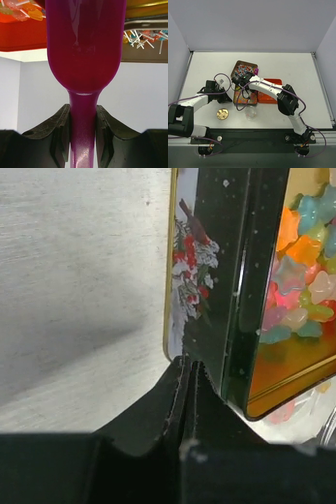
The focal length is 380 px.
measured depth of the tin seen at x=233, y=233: 125 mm.
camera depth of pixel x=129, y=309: 165 mm.
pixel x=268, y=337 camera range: 203 mm.
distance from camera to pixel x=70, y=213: 133 mm.
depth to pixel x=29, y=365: 149 mm.
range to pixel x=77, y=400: 170 mm.
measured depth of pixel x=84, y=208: 135 mm.
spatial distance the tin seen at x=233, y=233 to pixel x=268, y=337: 91 mm.
